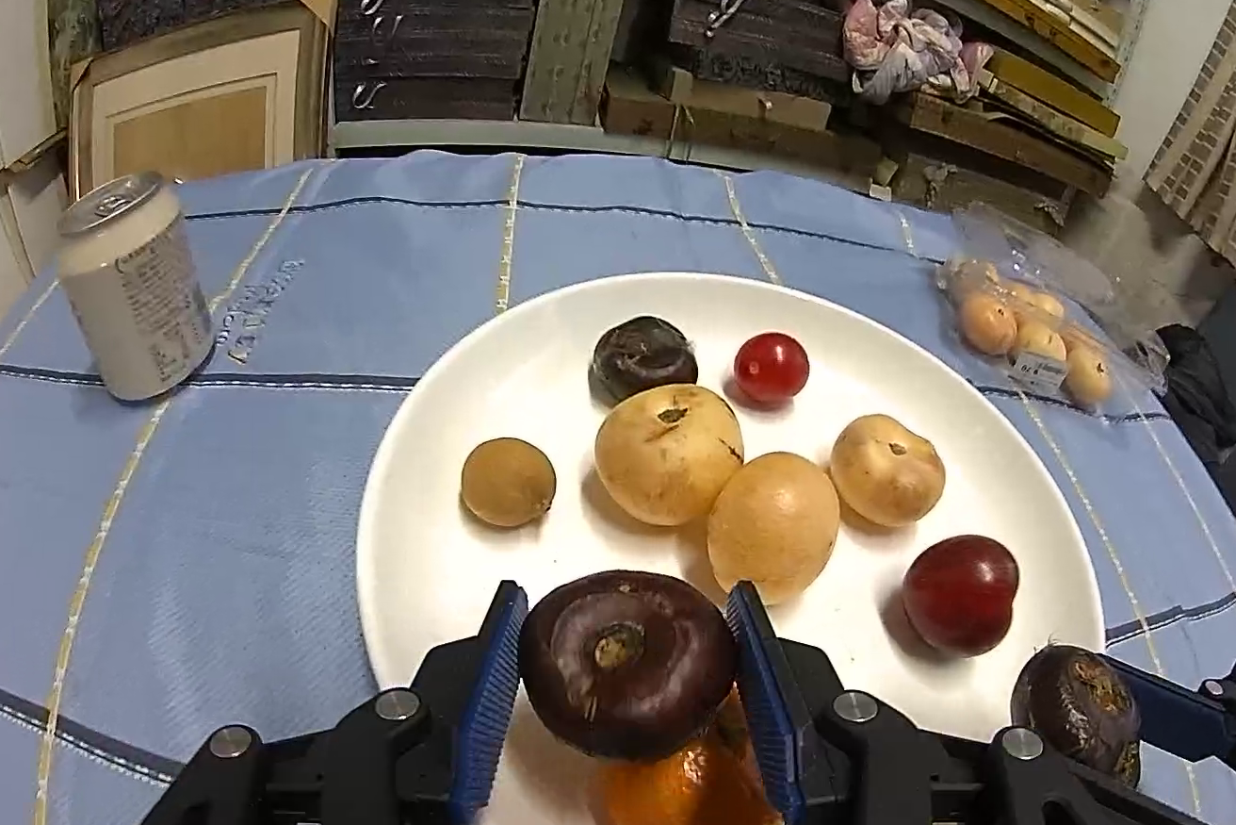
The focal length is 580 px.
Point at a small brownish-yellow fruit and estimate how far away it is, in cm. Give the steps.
Location: (508, 485)
Opposite edges: (461, 482), (556, 482)
Span in pixels = 556 - 461 = 95 px
True span: about 2.9 cm
Depth = focal length * true span / span in pixels = 580 * 2.9 / 95 = 17.7 cm
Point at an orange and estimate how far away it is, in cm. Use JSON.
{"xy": [691, 809], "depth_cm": 10.2}
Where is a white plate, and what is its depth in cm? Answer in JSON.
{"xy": [518, 379], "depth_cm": 21.0}
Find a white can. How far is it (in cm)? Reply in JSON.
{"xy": [167, 332], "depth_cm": 18.6}
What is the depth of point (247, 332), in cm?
23.5
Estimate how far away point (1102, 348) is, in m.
0.299
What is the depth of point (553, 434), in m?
0.210
